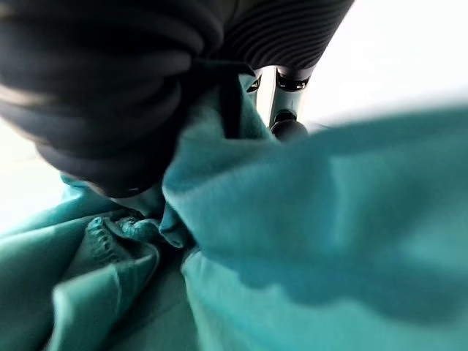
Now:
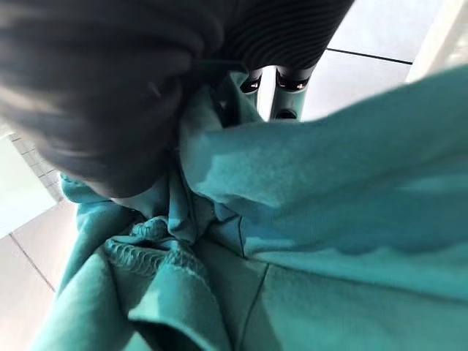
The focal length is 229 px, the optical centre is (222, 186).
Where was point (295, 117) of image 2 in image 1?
on the gripper
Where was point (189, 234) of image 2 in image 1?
on the gripper
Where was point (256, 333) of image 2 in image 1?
out of view
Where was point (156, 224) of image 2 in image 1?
on the gripper
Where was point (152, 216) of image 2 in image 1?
on the gripper
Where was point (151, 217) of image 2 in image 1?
on the gripper
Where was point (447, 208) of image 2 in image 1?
out of view
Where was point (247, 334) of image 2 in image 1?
out of view
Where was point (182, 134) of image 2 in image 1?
on the gripper
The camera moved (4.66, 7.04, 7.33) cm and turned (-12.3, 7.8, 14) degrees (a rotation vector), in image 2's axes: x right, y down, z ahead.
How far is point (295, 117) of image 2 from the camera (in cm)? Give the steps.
Same point in image 1: it moves with the camera, so can't triangulate
Estimated depth ≈ 10.8 cm
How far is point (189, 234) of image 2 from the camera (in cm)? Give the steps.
Same point in image 1: it moves with the camera, so can't triangulate
Estimated depth ≈ 8.4 cm
